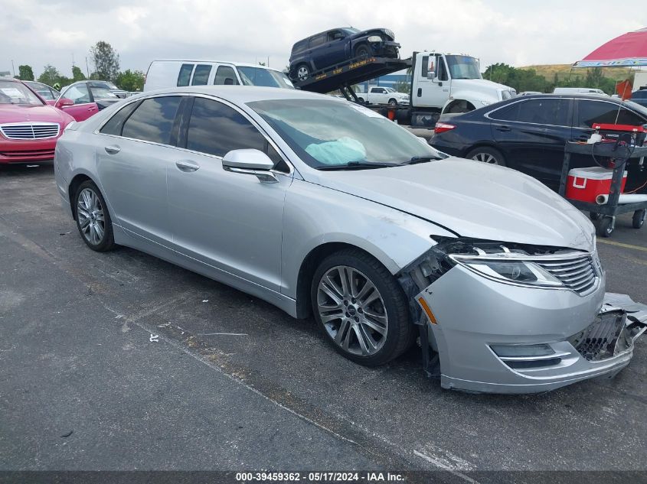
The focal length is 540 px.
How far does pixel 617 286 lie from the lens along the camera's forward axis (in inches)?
183

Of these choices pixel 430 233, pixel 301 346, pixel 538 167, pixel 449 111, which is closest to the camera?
pixel 430 233

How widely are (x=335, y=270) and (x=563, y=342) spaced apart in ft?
4.20

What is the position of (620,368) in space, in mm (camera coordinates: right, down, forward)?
(1644, 703, 2998)

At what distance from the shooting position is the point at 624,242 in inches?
246

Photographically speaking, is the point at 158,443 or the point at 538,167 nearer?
the point at 158,443

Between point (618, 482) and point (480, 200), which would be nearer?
point (618, 482)

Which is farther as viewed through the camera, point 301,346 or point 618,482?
point 301,346

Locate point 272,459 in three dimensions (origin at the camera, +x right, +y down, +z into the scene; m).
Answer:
(-0.23, 0.98, 2.45)

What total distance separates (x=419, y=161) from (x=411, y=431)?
2040mm

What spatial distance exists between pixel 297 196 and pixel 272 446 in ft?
4.85

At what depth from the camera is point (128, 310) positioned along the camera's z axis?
401cm

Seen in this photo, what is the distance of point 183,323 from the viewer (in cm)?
380

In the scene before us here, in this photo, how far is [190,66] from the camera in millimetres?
11117

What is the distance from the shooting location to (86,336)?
3607mm

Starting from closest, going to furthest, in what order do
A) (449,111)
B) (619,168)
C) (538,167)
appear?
(619,168) → (538,167) → (449,111)

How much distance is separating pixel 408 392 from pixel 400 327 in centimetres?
38

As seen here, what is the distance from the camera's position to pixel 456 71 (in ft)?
52.5

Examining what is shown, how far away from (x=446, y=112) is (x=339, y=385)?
1348cm

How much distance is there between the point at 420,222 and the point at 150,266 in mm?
2984

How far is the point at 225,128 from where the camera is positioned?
12.8 feet

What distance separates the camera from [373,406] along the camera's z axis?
2863mm

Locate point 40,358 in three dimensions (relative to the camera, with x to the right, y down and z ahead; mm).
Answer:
(-1732, 711, 3312)
